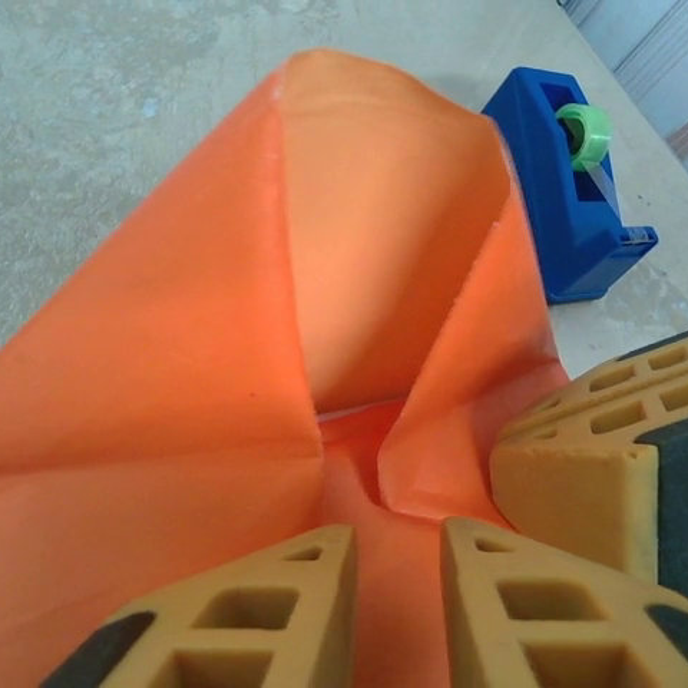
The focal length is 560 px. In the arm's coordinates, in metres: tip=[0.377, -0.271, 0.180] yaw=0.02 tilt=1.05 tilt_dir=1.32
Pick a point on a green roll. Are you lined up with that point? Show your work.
Green roll: pixel (588, 122)
Where the gripper would land, going straight down: (357, 559)
Error right in the image: about 0.173 m
Error up in the image: about 0.287 m
Image right, in the arm's axes = (cos(yaw), sin(yaw)) = (cos(0.02), sin(0.02)) = (1.000, 0.020)
Image up, in the arm's axes = (-sin(yaw), cos(yaw)) = (-0.020, 1.000)
Move = error right * image right + error up * image up = 0.173 * (1.000, 0.020) + 0.287 * (-0.020, 1.000) = (0.167, 0.290) m
Target = tip + move = (0.377, -0.271) + (0.167, 0.290) = (0.544, 0.019) m
Length of the move = sqrt(0.167^2 + 0.290^2) = 0.335 m
Lined up (within 0.02 m)? 0.335 >= 0.02, so no
